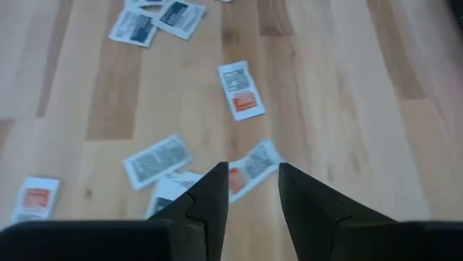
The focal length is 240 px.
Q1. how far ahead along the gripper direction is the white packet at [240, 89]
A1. 14.2 cm more.

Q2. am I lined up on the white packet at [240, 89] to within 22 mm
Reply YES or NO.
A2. YES

